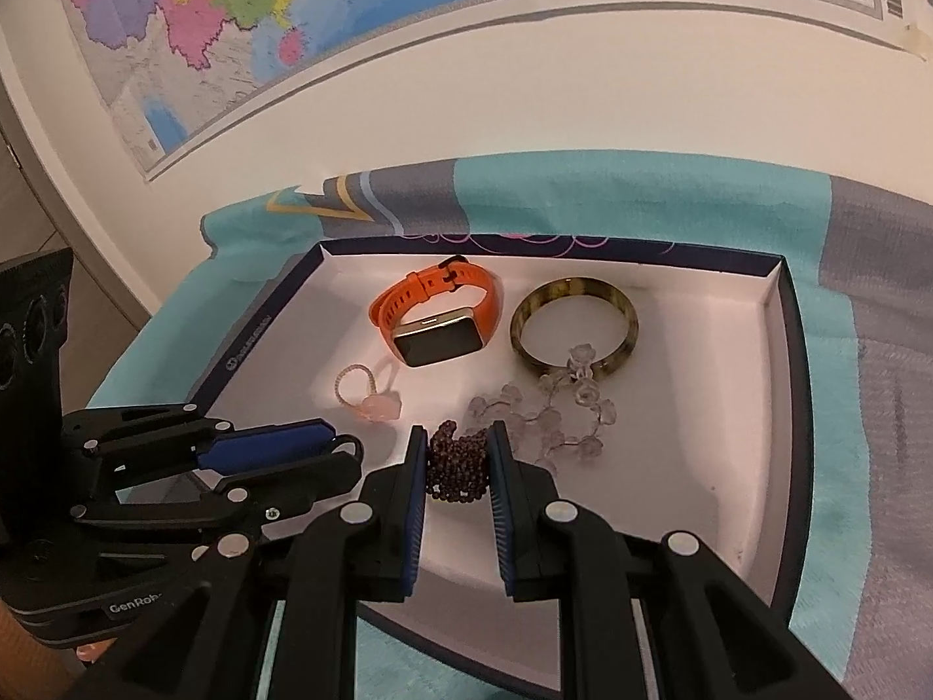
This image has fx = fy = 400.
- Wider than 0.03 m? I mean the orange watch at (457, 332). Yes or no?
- yes
